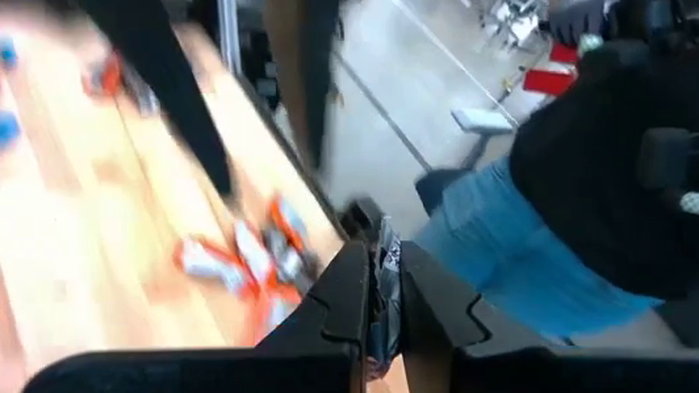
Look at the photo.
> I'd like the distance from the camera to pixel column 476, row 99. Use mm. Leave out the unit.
3615
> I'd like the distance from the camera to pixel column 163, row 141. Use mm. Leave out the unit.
474
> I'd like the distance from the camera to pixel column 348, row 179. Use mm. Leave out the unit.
2045
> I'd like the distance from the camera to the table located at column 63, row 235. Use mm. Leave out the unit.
350
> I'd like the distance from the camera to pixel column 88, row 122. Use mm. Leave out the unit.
439
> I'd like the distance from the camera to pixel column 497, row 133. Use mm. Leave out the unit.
1378
